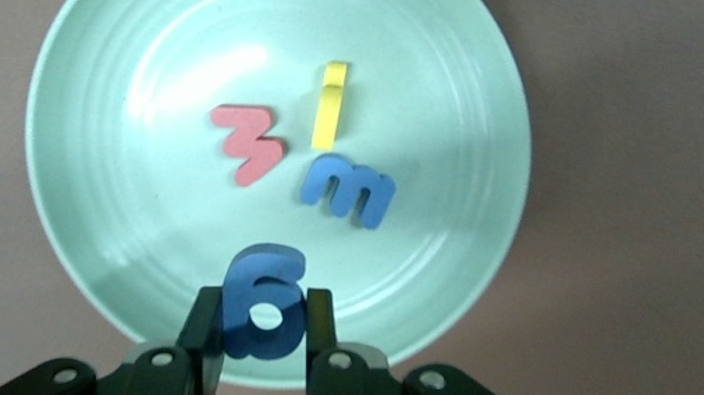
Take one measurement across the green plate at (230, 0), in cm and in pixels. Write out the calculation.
Physical size ≈ 19.7 cm
Edge pixels: (29, 102), (530, 145)
Size in the image = sqrt((530 - 29)^2 + (145 - 102)^2) = 503 px
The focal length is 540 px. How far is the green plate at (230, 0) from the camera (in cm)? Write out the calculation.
Depth = focal length * physical size / size in the image = 540 * 19.7 / 503 = 21.1 cm
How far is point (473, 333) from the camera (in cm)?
24.8
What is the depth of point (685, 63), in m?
0.217
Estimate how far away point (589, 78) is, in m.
0.222
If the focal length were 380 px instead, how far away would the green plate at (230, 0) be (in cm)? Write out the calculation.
Depth = focal length * physical size / size in the image = 380 * 19.7 / 503 = 14.9 cm
